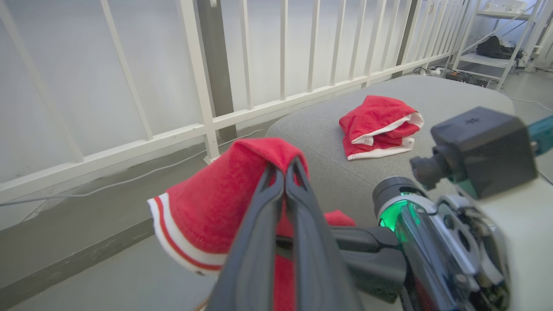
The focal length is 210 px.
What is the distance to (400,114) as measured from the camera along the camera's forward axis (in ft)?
1.51

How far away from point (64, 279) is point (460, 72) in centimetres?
335.6

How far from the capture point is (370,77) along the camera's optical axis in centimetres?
140.4

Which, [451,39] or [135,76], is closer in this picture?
[135,76]

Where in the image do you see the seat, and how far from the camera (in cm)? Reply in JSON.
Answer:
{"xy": [328, 142], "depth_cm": 53.7}

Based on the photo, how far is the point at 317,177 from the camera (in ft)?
1.70

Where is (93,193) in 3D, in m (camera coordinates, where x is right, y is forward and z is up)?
(-0.664, 0.739, -0.162)

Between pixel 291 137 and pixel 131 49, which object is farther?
pixel 131 49

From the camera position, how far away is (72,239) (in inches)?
22.87

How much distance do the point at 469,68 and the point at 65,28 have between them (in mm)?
3335

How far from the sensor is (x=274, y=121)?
126.3 centimetres

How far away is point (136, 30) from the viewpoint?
29.08 inches

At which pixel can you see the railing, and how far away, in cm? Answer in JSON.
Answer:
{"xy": [199, 86], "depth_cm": 72.3}

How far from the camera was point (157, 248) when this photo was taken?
0.64 m

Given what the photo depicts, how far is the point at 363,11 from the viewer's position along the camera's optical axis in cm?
112.6

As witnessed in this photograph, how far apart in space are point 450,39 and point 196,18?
8.687 feet

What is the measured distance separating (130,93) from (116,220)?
397 mm

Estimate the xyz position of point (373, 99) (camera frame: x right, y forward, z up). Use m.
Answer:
(0.233, 0.505, 0.121)

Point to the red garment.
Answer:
(216, 203)

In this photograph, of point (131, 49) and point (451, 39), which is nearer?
point (131, 49)
